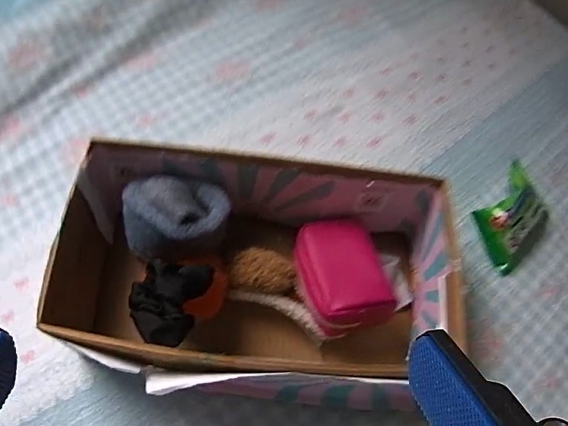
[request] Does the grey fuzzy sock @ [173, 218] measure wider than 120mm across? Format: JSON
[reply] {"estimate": false}
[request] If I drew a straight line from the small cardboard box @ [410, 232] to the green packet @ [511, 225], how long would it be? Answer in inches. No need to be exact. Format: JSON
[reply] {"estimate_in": 4}
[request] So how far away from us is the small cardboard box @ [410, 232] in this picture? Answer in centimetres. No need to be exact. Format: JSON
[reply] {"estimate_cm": 44}
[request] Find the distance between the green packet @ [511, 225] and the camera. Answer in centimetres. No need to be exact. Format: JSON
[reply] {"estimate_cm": 41}
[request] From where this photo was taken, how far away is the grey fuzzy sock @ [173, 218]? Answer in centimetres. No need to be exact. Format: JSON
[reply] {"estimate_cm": 37}
